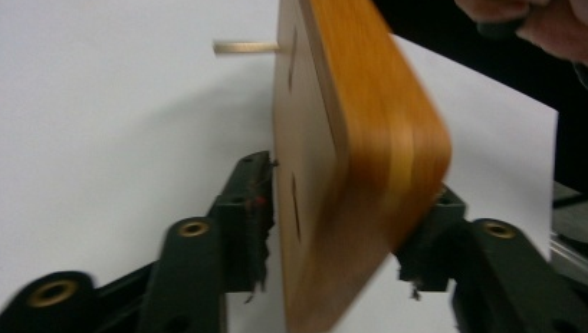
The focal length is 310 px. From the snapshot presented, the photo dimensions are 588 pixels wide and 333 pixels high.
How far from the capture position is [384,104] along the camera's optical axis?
60 mm

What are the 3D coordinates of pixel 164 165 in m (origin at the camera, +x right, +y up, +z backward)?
(-0.078, 0.000, -0.189)

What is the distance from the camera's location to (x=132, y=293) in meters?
0.067

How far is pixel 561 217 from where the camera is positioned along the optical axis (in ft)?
3.734

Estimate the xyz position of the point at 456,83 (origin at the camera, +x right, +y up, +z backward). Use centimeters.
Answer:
(17.9, 9.1, -34.1)

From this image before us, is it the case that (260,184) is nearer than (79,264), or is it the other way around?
(260,184)

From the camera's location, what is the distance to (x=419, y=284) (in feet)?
0.261

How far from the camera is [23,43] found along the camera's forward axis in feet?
0.785

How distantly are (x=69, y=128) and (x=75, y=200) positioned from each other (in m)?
0.057

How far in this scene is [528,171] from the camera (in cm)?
25.6

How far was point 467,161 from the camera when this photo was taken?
0.821 feet

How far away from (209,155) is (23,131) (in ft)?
0.354

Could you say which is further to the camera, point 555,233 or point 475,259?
point 555,233

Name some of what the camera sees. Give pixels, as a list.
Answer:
- thin peg (245, 45)

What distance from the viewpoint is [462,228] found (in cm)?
7.3

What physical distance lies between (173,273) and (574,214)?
1567mm

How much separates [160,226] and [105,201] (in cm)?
3.3

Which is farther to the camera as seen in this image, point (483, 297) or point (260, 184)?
point (260, 184)
